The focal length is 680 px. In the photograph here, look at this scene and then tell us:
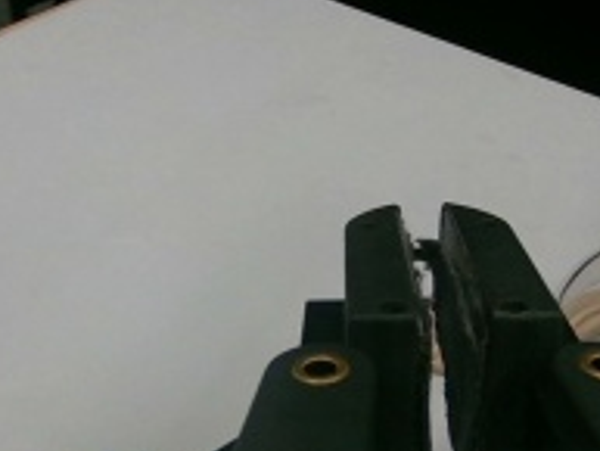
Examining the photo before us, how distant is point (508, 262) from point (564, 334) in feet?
0.050

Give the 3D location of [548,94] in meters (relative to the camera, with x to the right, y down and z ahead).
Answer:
(0.161, -0.085, 0.428)

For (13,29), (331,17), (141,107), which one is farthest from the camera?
(331,17)

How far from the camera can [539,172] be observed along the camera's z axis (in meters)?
0.362

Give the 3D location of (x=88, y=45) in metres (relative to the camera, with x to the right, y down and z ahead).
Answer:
(-0.120, -0.103, 0.412)

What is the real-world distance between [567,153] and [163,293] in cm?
24.3

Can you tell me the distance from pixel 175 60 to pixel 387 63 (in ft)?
0.429

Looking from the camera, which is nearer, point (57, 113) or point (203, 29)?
point (57, 113)

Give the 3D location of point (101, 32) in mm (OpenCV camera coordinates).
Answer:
(-116, -114, 425)

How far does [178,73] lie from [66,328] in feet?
0.627

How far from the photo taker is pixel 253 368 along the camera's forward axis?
0.817 feet

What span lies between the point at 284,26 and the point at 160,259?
230 millimetres

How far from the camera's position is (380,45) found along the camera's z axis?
454 millimetres

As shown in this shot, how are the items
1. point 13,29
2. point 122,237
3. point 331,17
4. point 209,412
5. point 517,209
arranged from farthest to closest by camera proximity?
point 331,17 > point 13,29 > point 517,209 > point 122,237 > point 209,412

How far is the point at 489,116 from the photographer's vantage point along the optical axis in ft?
1.316

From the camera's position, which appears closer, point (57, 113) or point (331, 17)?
point (57, 113)

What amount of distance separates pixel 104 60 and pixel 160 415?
238 mm

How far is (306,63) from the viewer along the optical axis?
1.397 ft

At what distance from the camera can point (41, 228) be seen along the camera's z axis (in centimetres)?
29.3

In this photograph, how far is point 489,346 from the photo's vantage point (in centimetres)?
7.9

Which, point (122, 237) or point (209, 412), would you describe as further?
point (122, 237)

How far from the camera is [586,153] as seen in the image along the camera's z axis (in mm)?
380

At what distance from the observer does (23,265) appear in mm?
276
